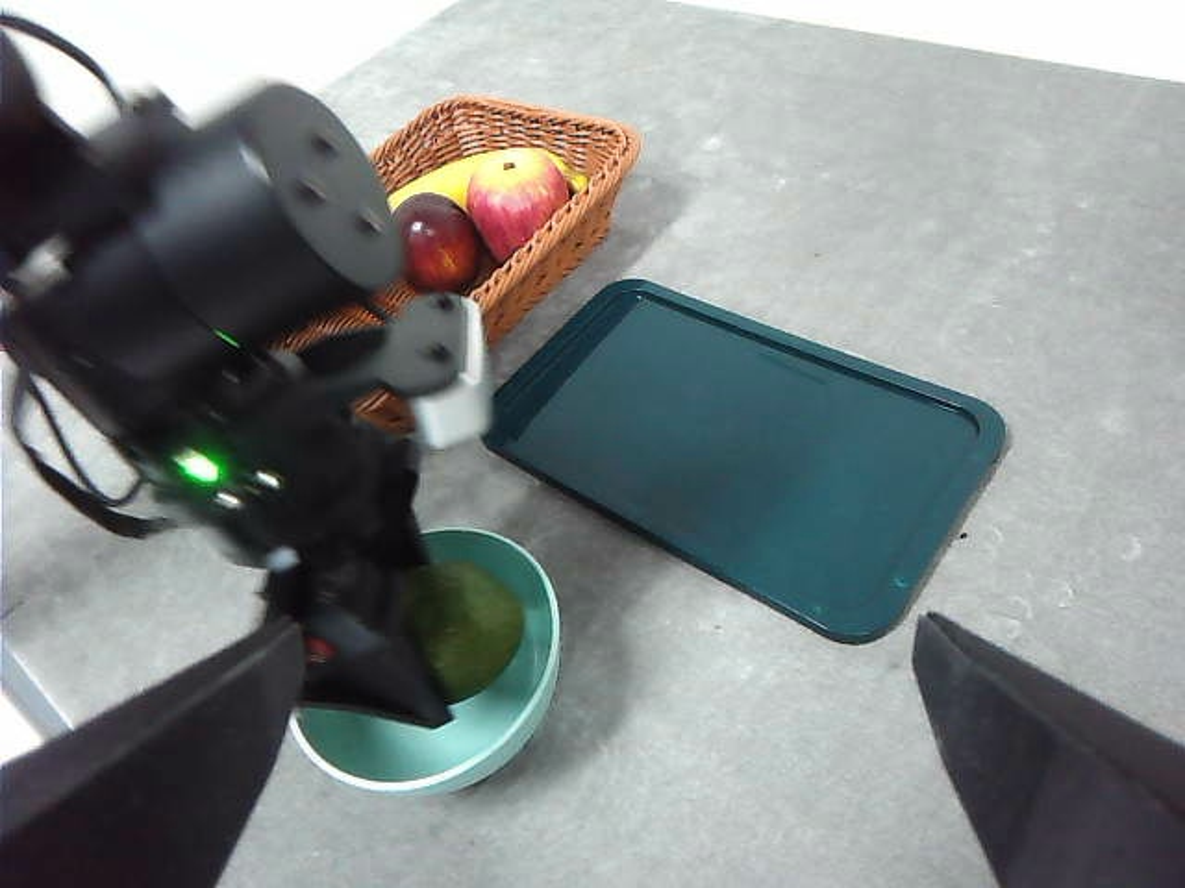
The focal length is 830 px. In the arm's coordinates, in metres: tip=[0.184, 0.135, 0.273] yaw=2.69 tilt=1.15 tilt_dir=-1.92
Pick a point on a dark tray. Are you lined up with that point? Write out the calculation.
Dark tray: pixel (741, 456)
Where the gripper would land if it went straight down: below the picture
Error right in the picture ~ 0.026 m
Error up in the picture ~ 0.247 m
Picture right, in the arm's axes = (cos(yaw), sin(yaw)) = (cos(2.69), sin(2.69)) = (-0.900, 0.436)
Picture up, in the arm's axes = (-sin(yaw), cos(yaw)) = (-0.436, -0.900)
Move = error right * picture right + error up * picture up = 0.026 * (-0.900, 0.436) + 0.247 * (-0.436, -0.900) = (-0.131, -0.211) m
New position = tip + move = (0.184, 0.135) + (-0.131, -0.211) = (0.053, -0.076) m
Length of the move = sqrt((-0.131)**2 + (-0.211)**2) = 0.248 m
Lined up (within 0.02 m)? 0.248 >= 0.02, so no
